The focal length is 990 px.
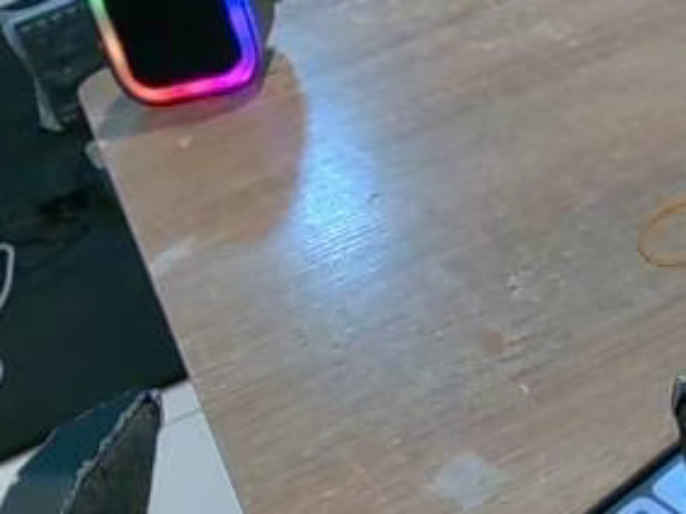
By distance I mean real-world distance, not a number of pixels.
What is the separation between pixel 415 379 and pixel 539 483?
0.194ft

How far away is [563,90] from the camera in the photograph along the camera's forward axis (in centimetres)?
43.6

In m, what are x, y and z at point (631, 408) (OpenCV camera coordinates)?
(0.078, 0.041, 0.266)

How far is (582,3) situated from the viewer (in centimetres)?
51.0

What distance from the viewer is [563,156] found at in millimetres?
389

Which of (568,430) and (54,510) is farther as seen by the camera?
(568,430)

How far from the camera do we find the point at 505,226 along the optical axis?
0.358 metres

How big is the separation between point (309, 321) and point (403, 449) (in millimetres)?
78

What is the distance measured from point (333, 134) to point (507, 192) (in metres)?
0.108

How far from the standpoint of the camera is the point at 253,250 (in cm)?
38.9

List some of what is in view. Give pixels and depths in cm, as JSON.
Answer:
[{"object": "small glowing speaker", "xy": [173, 18], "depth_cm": 50.8}]

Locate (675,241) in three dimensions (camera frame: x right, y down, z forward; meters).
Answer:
(0.109, -0.005, 0.323)

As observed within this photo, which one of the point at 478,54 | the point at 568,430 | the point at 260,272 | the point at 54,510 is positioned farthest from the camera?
the point at 478,54

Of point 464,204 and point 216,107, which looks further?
point 216,107

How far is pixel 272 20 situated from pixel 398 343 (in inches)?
11.29

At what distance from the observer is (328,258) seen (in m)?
0.371

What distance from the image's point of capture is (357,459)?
0.277 meters

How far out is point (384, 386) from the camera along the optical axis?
0.301m
